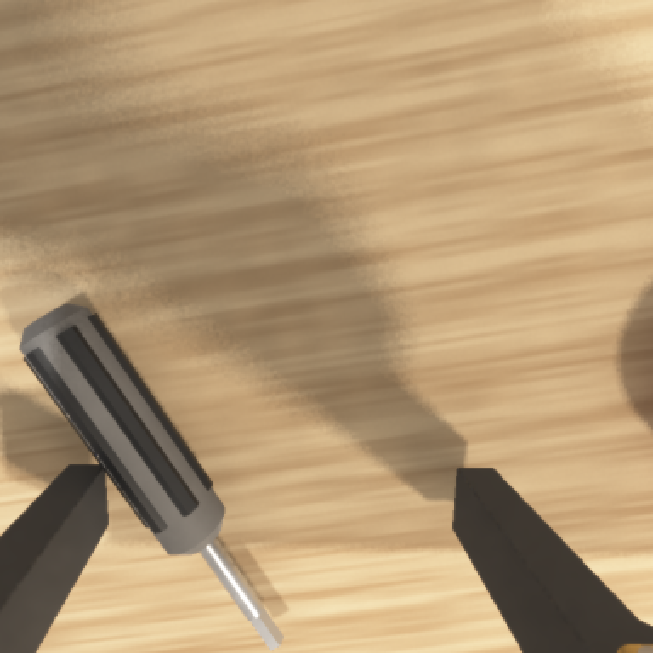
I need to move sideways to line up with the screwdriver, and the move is 30 mm left.
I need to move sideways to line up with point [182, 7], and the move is 20 mm left.
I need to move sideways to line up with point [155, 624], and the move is 33 mm left.
